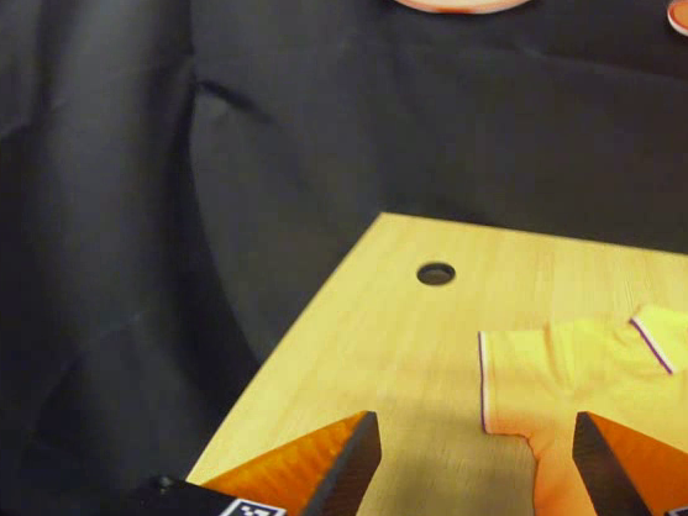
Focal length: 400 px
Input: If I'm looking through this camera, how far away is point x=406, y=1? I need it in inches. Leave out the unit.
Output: 16.8
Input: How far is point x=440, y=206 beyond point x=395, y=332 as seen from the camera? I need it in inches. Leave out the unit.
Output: 6.1
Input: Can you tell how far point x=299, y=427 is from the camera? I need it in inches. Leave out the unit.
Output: 16.0
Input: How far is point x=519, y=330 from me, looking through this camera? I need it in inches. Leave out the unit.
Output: 17.7
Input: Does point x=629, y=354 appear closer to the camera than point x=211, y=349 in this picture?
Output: yes
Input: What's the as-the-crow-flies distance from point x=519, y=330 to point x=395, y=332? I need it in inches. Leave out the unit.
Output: 6.2
